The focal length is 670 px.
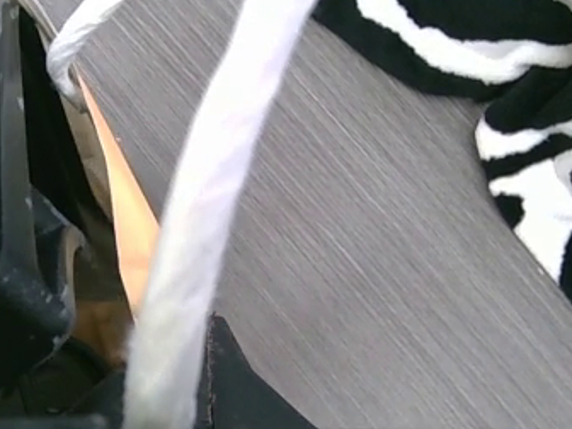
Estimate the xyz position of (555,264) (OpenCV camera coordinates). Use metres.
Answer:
(0.161, 0.031, 0.420)

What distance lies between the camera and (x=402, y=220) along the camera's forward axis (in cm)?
42.1

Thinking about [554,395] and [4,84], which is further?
[554,395]

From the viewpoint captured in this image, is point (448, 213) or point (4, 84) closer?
point (4, 84)

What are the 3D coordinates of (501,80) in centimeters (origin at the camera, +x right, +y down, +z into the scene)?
(12.4, -7.8, 41.1)

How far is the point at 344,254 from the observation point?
41.1 cm

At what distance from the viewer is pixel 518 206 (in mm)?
418

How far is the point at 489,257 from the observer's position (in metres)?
0.423

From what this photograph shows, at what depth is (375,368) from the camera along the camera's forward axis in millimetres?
395

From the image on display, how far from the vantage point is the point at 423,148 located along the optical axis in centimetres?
43.6

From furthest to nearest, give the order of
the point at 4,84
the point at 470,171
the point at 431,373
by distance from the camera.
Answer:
the point at 470,171
the point at 431,373
the point at 4,84

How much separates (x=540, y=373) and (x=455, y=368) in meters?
0.051

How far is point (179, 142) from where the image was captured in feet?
1.360

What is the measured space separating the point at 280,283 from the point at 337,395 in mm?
73

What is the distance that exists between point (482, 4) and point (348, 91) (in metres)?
0.097

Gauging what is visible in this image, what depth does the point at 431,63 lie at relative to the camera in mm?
420

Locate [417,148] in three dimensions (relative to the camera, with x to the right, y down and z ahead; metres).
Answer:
(0.082, -0.041, 0.435)

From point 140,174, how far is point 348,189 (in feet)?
0.422

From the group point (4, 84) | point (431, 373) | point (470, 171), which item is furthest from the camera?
point (470, 171)

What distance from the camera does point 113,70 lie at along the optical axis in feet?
1.379

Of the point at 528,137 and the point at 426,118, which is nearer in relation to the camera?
the point at 528,137

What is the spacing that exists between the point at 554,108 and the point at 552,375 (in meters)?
0.155
